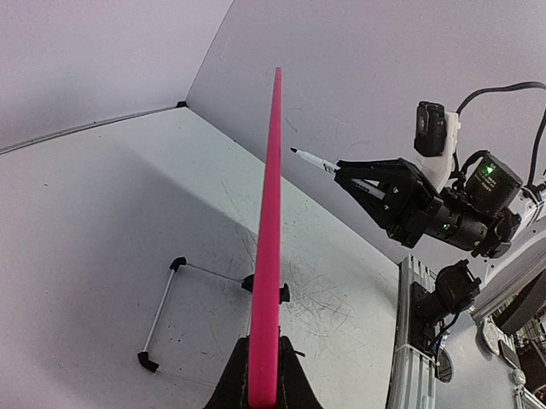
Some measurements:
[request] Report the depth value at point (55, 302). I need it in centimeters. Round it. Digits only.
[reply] 25
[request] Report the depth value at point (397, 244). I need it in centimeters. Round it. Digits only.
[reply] 67
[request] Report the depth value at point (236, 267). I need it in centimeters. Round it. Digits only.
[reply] 43
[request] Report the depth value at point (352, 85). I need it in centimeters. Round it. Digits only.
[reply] 60
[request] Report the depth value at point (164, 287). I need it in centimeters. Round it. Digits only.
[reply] 34
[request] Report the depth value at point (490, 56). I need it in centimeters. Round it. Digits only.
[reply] 44
